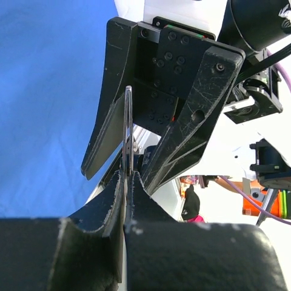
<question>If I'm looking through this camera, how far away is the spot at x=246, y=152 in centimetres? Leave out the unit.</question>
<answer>48.8</answer>
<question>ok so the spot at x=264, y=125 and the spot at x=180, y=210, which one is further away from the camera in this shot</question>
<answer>spot at x=180, y=210</answer>
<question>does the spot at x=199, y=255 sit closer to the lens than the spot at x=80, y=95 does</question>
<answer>yes</answer>
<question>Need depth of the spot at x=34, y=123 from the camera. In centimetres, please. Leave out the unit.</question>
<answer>39.9</answer>
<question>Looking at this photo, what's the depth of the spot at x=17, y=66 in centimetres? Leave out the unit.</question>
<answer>37.3</answer>
